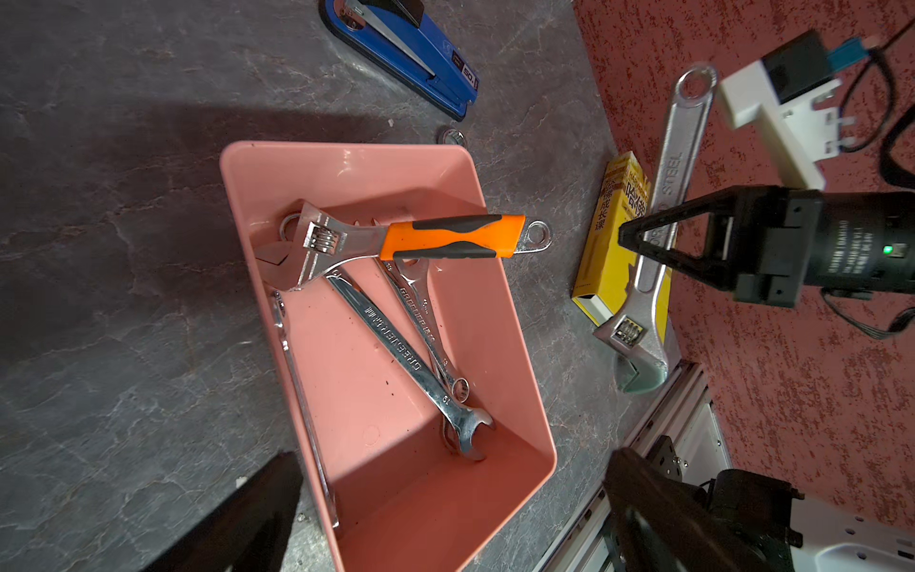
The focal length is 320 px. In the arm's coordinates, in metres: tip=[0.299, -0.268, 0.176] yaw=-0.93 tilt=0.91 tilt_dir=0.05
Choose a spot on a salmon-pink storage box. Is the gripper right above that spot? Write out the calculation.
Salmon-pink storage box: pixel (424, 503)
Going straight down, the gripper lands at: (318, 411)
Error right in the image ~ 0.074 m
Error up in the image ~ -0.063 m
Image right, in the arm's axes = (cos(yaw), sin(yaw)) = (cos(-0.93), sin(-0.93)) = (0.598, -0.802)
Image up, in the arm's axes = (-sin(yaw), cos(yaw)) = (0.802, 0.598)
Move = error right * image right + error up * image up = 0.074 * (0.598, -0.802) + (-0.063) * (0.802, 0.598) = (-0.006, -0.097) m
New position = tip + move = (0.299, -0.268) + (-0.006, -0.097) = (0.293, -0.365) m
Length of the move = sqrt((-0.006)**2 + (-0.097)**2) = 0.097 m
Lined up (within 0.02 m)? 0.097 >= 0.02, so no
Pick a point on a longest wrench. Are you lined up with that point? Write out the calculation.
Longest wrench: pixel (630, 334)
Going straight down, the gripper lands at: (318, 411)
Error right in the image ~ 0.232 m
Error up in the image ~ 0.052 m
Image right, in the arm's axes = (cos(yaw), sin(yaw)) = (cos(-0.93), sin(-0.93)) = (0.598, -0.802)
Image up, in the arm's axes = (-sin(yaw), cos(yaw)) = (0.802, 0.598)
Move = error right * image right + error up * image up = 0.232 * (0.598, -0.802) + 0.052 * (0.802, 0.598) = (0.180, -0.155) m
New position = tip + move = (0.299, -0.268) + (0.180, -0.155) = (0.479, -0.423) m
Length of the move = sqrt(0.180**2 + (-0.155)**2) = 0.238 m
Lined up (within 0.02 m)? 0.238 >= 0.02, so no
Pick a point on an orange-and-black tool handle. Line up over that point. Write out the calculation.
Orange-and-black tool handle: pixel (478, 235)
Going straight down, the gripper lands at: (318, 411)
Error right in the image ~ 0.073 m
Error up in the image ~ 0.110 m
Image right, in the arm's axes = (cos(yaw), sin(yaw)) = (cos(-0.93), sin(-0.93)) = (0.598, -0.802)
Image up, in the arm's axes = (-sin(yaw), cos(yaw)) = (0.802, 0.598)
Move = error right * image right + error up * image up = 0.073 * (0.598, -0.802) + 0.110 * (0.802, 0.598) = (0.132, 0.007) m
New position = tip + move = (0.299, -0.268) + (0.132, 0.007) = (0.431, -0.261) m
Length of the move = sqrt(0.132**2 + 0.007**2) = 0.132 m
Already lined up (within 0.02 m)? 0.132 >= 0.02, so no
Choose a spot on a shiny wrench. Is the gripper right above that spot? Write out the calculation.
Shiny wrench: pixel (465, 418)
Going straight down, the gripper lands at: (318, 411)
Error right in the image ~ 0.109 m
Error up in the image ~ -0.010 m
Image right, in the arm's axes = (cos(yaw), sin(yaw)) = (cos(-0.93), sin(-0.93)) = (0.598, -0.802)
Image up, in the arm's axes = (-sin(yaw), cos(yaw)) = (0.802, 0.598)
Move = error right * image right + error up * image up = 0.109 * (0.598, -0.802) + (-0.010) * (0.802, 0.598) = (0.057, -0.093) m
New position = tip + move = (0.299, -0.268) + (0.057, -0.093) = (0.356, -0.361) m
Length of the move = sqrt(0.057**2 + (-0.093)**2) = 0.109 m
Lined up (within 0.02 m)? 0.109 >= 0.02, so no
